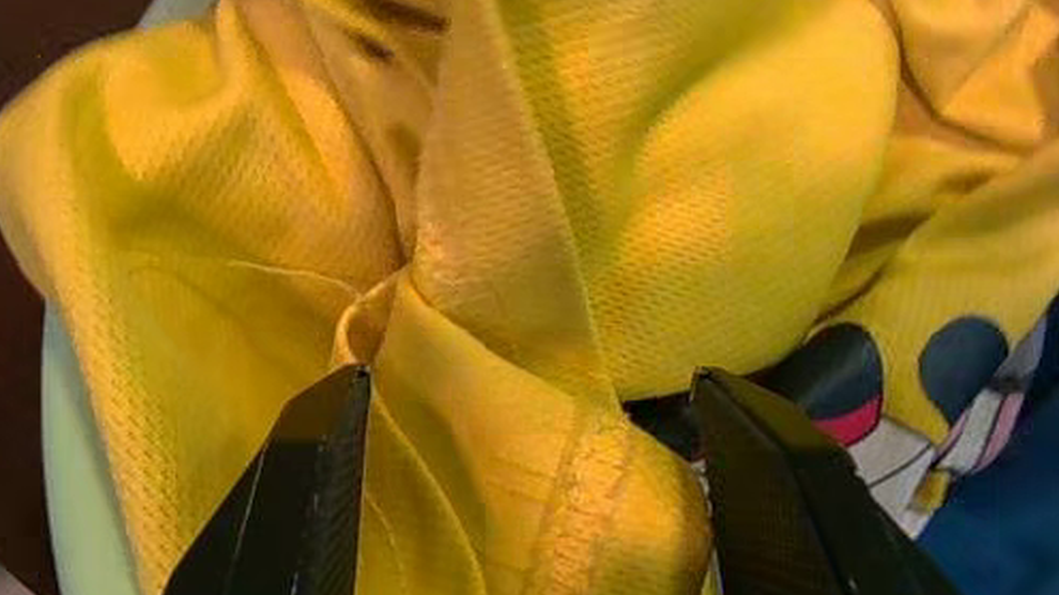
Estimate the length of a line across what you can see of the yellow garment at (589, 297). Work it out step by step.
Physical size ≈ 14.6 cm
Edges: (48, 297), (1049, 297)
Size in pixels = 1049 − 48 = 1001 px
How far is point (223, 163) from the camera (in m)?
0.126
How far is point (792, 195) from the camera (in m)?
0.120
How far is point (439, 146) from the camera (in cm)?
10.8
